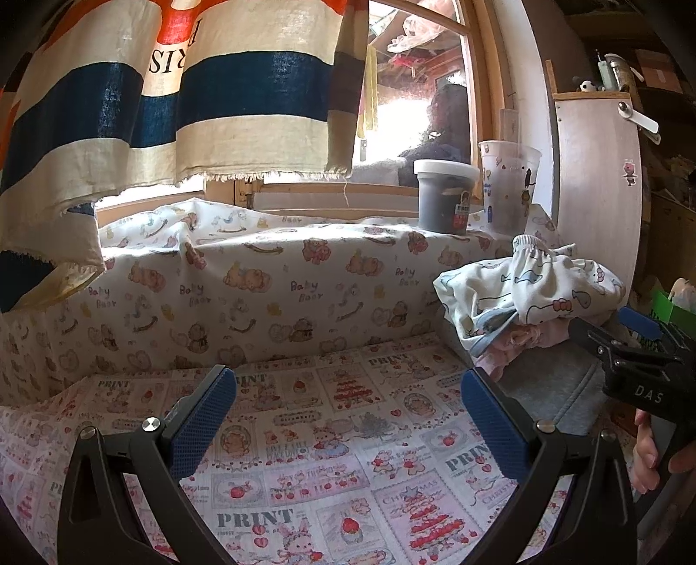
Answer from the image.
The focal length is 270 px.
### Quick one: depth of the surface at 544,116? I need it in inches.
14.6 in

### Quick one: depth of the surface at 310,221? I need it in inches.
14.5 in

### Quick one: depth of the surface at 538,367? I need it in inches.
7.7 in

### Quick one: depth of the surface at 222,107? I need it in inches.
6.4 in

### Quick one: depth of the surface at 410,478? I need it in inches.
6.3 in

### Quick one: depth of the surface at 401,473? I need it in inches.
6.5 in

